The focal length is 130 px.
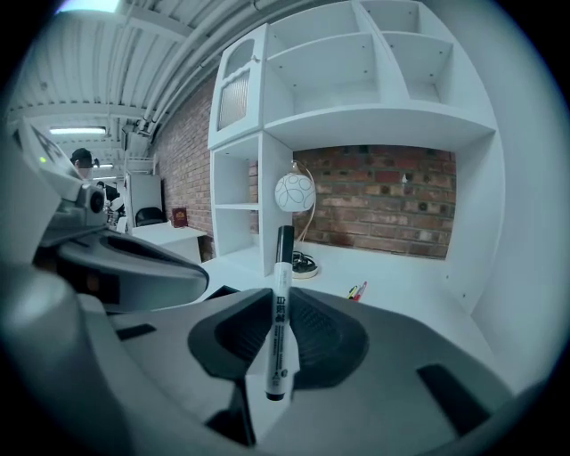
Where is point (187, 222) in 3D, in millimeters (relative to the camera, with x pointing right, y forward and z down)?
(-1150, 1396, 1)

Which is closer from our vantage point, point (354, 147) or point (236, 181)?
point (354, 147)

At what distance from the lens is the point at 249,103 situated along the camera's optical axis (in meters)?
0.361

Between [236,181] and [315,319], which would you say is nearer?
[315,319]

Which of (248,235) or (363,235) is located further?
(248,235)

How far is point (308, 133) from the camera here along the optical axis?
0.398 meters

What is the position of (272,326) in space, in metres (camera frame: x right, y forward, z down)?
(-0.010, 0.097, 0.089)

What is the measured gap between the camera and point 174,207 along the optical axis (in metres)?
1.605

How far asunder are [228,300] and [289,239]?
75 millimetres

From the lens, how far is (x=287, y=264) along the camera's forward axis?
0.119m

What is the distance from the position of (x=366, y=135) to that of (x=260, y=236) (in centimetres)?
49.5

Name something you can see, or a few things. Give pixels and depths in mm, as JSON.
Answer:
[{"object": "black cap", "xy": [285, 243], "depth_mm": 127}, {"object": "brick wall", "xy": [393, 199], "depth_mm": 469}]

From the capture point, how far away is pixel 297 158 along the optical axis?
0.644 metres

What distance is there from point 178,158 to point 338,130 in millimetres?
1904

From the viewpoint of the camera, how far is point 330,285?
1.362 ft

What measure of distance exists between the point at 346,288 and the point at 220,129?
76.6 cm

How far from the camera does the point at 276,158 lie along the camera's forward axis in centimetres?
46.5

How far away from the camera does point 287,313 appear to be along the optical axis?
102 millimetres
